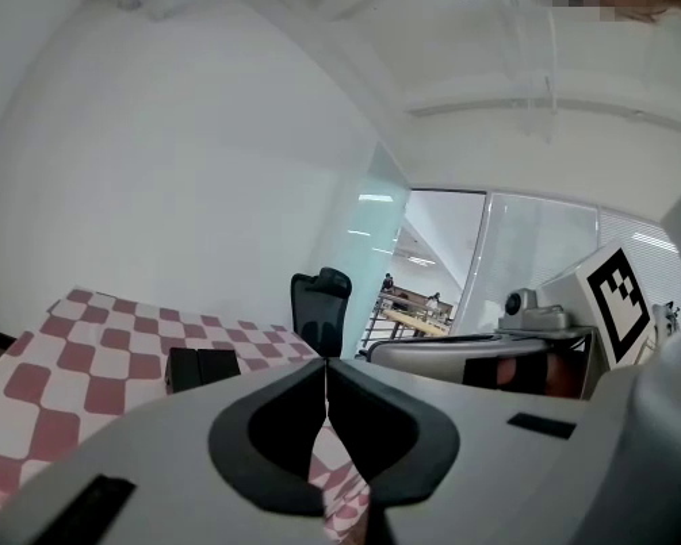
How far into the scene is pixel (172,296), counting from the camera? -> Close to 3.1 ft.
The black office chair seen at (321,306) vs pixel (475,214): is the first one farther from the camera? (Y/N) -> N
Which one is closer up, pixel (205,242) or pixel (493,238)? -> pixel (205,242)
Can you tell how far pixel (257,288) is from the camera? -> Roughly 4.5 ft from the viewpoint.
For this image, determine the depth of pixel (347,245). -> I'd estimate 6.1 ft.
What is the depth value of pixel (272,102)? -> I'd say 3.4 ft.
